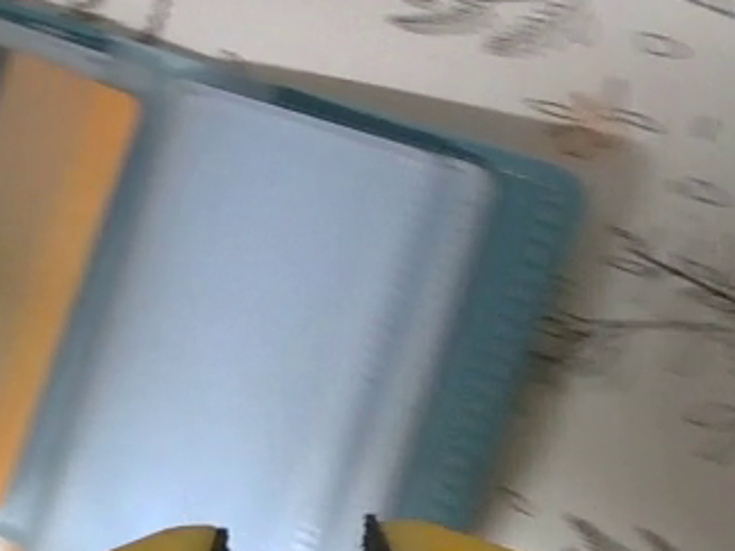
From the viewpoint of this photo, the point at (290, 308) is 5.7 inches away.
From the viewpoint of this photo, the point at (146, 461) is 6.1 inches away.
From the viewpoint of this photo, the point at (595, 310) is 5.6 inches away.
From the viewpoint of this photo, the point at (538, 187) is 5.3 inches away.
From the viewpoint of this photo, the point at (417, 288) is 5.4 inches away.
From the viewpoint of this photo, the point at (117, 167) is 6.3 inches away.
